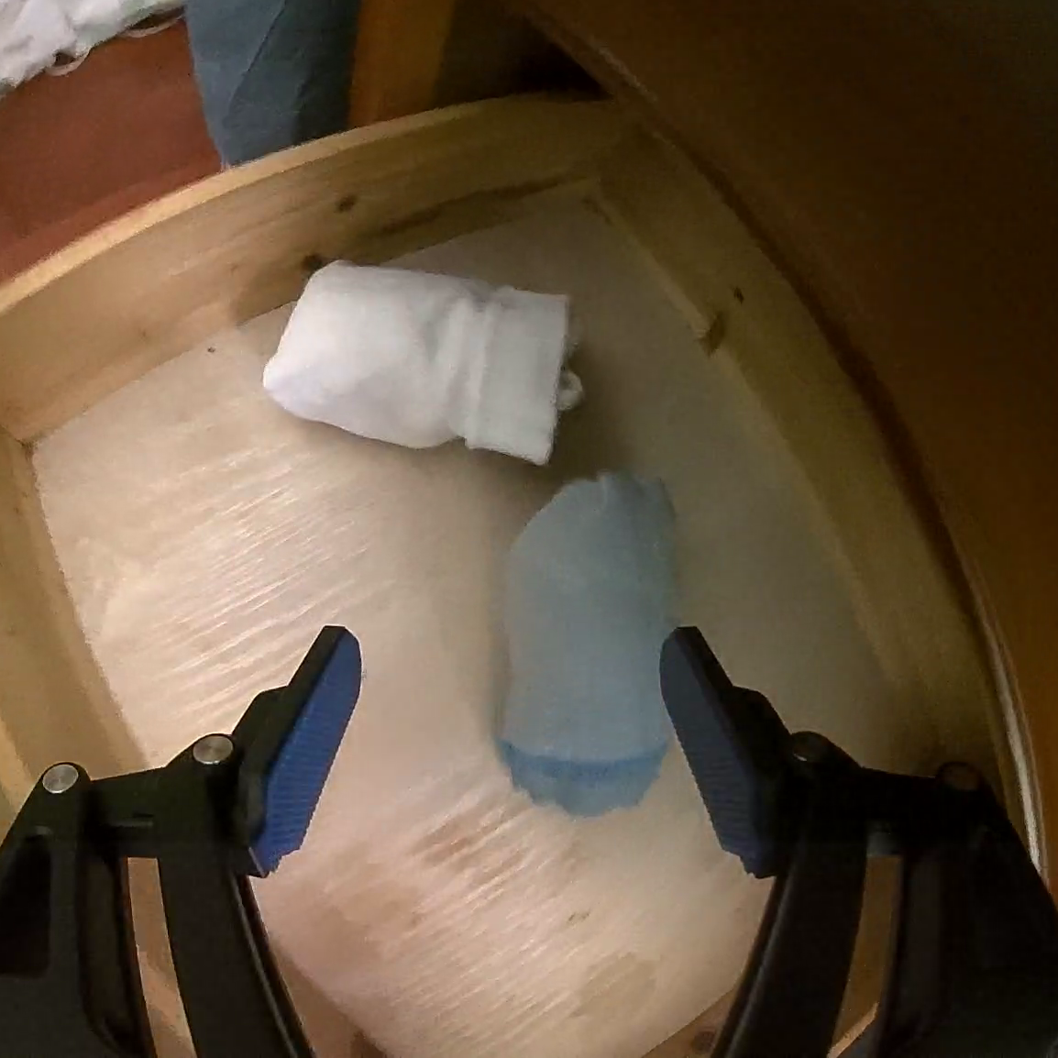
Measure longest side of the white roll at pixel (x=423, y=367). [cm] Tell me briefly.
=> Looks like 9.0cm.
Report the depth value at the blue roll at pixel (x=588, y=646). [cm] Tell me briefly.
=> 14.7cm.
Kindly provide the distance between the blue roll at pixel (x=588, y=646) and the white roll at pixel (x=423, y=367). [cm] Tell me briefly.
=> Somewhere around 8.9cm.
